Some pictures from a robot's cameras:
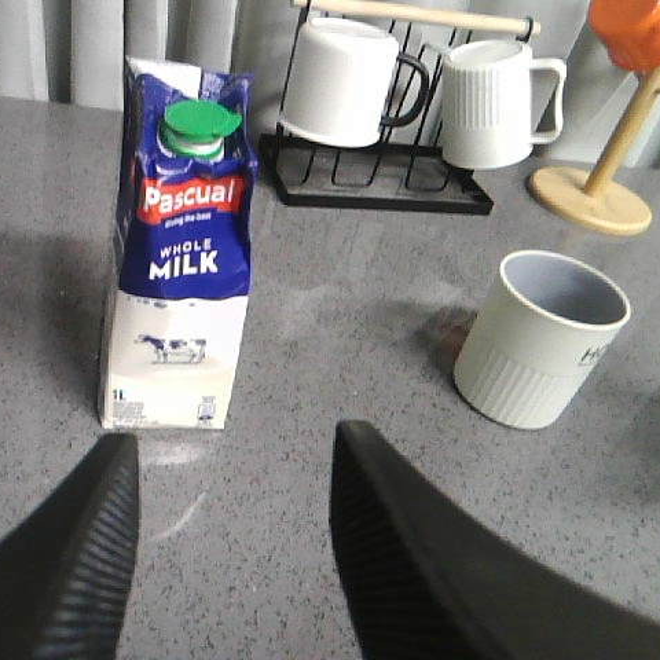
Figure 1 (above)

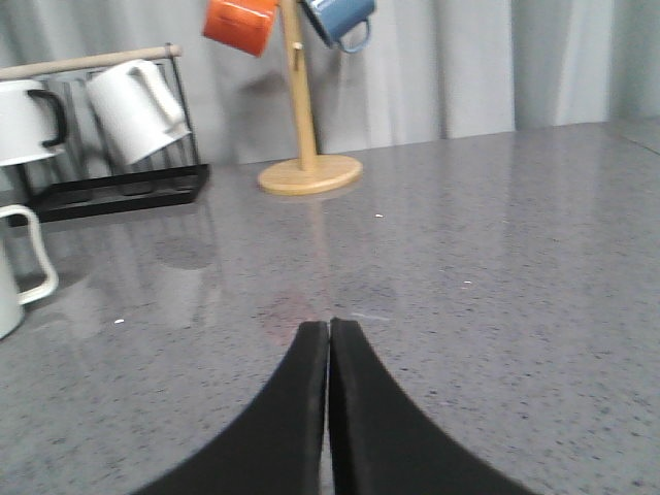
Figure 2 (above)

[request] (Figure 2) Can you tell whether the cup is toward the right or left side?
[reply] left
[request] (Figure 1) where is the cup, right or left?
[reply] right
